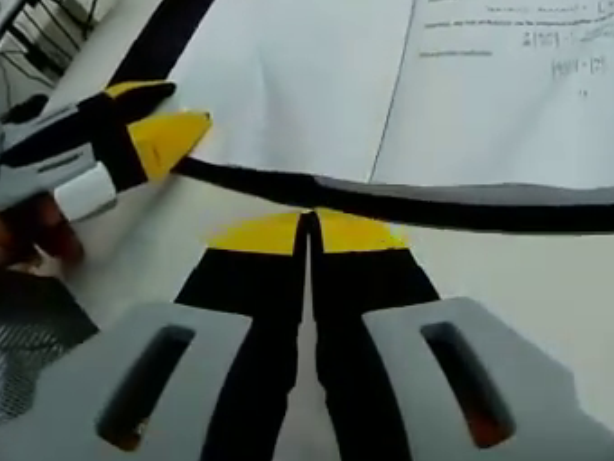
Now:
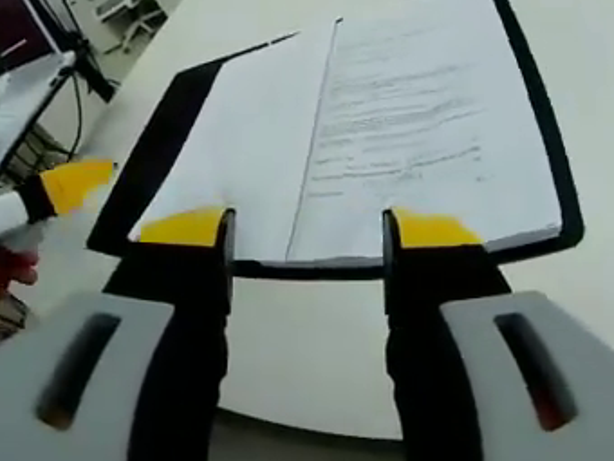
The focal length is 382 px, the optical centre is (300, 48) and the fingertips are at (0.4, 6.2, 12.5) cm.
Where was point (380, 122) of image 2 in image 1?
out of view
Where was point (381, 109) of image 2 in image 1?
out of view
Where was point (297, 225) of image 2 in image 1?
[396, 105]
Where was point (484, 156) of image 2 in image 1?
out of view
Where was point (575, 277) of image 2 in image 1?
out of view
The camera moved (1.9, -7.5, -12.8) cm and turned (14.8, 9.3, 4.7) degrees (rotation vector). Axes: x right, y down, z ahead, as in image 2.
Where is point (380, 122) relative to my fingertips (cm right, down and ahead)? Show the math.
Same point in image 1: out of view, so can't triangulate
Depth: about 30.7 cm
Right of the camera: about 6.6 cm
Down from the camera: about 6.1 cm
Offset = (right, down, depth) - fingertips = (6.6, 6.1, 30.7) - (0.4, 6.2, 12.5) = (6.2, -0.1, 18.2) cm
Would the fingertips close on that exact spot? no
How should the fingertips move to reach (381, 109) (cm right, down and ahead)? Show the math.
Same point in image 1: out of view, so can't triangulate
Depth: about 31.7 cm
Right of the camera: about 7.0 cm
Down from the camera: about 5.2 cm
Offset = (right, down, depth) - fingertips = (7.0, 5.2, 31.7) - (0.4, 6.2, 12.5) = (6.6, -1.0, 19.2) cm
Would the fingertips close on that exact spot? no
